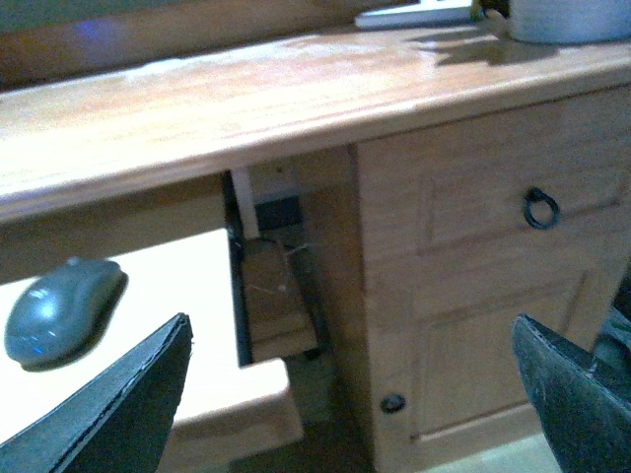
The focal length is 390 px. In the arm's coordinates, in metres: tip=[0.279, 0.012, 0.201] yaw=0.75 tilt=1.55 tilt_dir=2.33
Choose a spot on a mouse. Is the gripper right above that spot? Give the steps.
Mouse: at (64, 310)
Where the gripper would land: (359, 408)
Error right in the image ≈ -0.177 m
Error up in the image ≈ 0.108 m
Image right, in the arm's axes = (cos(yaw), sin(yaw)) = (cos(0.75), sin(0.75)) = (0.732, 0.682)
Image up, in the arm's axes = (-sin(yaw), cos(yaw)) = (-0.682, 0.732)
Move = error right × image right + error up × image up = -0.177 × (0.732, 0.682) + 0.108 × (-0.682, 0.732) = (-0.203, -0.042) m
Goal = tip + move = (0.279, 0.012) + (-0.203, -0.042) = (0.076, -0.030) m
Distance to move = √((-0.203)² + (-0.042)²) = 0.207 m
Lined up (within 0.02 m)? 0.207 ≥ 0.02, so no
